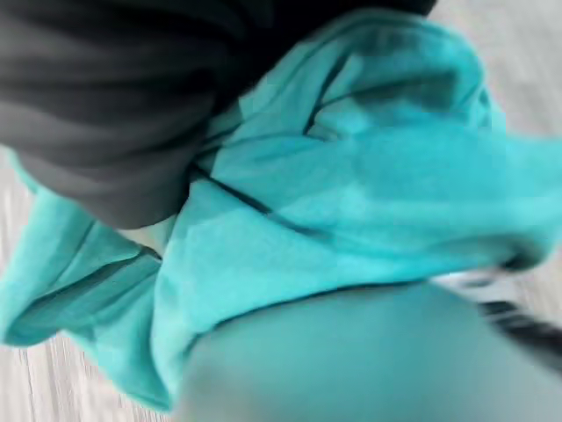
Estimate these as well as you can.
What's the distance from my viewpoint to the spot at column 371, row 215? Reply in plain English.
Estimated at 7.3 centimetres.

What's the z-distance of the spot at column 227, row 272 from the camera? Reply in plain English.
8.0 centimetres.

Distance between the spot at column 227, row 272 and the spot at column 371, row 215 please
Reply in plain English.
I get 4.5 centimetres.

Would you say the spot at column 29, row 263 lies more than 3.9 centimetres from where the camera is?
yes

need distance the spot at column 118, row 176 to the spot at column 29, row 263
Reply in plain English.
The distance is about 5.1 centimetres.

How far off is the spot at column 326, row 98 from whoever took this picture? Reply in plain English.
Estimated at 9.0 centimetres.

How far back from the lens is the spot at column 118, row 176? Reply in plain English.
Maybe 7.2 centimetres.

